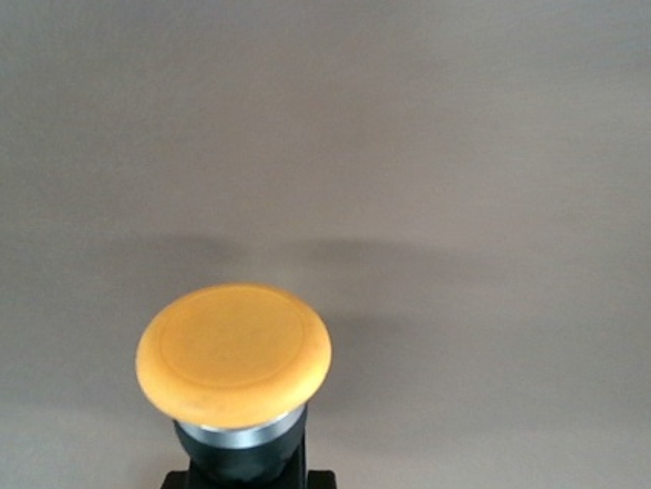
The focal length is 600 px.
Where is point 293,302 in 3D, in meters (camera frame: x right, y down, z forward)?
(-0.007, 0.012, 0.124)

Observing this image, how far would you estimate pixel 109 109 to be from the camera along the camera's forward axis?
0.14 metres

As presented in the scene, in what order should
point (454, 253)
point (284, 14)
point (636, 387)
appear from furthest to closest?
point (636, 387)
point (454, 253)
point (284, 14)

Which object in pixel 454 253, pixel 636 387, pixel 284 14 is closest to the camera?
pixel 284 14

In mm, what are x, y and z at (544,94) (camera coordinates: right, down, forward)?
(49, -33, 138)

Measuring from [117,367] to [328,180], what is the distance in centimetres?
9.2

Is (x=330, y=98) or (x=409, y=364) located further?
(x=409, y=364)

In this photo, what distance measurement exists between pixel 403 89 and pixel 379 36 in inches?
0.52

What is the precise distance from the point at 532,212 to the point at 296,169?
60 millimetres

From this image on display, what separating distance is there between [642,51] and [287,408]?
106 millimetres

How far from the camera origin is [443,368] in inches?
7.03

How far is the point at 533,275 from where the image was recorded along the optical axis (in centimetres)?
16.1

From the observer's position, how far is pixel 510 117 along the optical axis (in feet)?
0.46

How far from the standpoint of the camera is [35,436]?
0.20 metres

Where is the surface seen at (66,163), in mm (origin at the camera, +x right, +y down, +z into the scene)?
(-66, -21, 148)

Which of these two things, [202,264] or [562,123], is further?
[202,264]

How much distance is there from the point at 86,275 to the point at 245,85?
2.84 inches

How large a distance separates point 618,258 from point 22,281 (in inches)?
6.47

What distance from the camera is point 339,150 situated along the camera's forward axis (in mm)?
145

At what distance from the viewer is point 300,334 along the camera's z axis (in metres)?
0.12

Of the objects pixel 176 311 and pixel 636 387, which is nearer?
pixel 176 311

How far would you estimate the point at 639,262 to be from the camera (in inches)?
6.26

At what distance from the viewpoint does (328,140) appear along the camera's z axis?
144 mm
